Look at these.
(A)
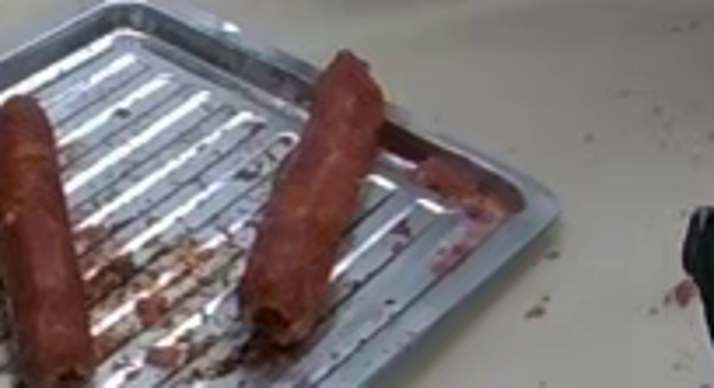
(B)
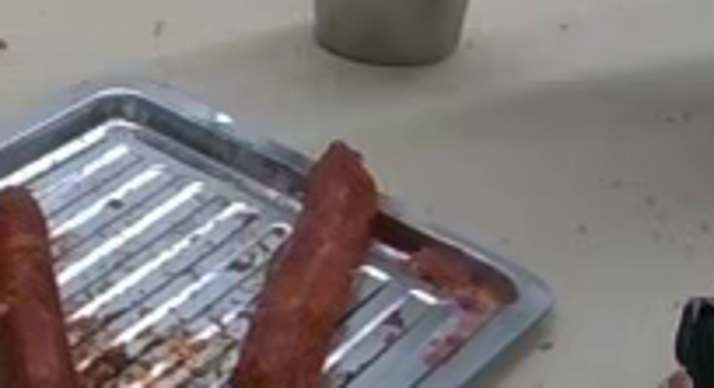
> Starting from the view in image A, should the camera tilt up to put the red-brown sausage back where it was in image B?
yes
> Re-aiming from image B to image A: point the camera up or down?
down
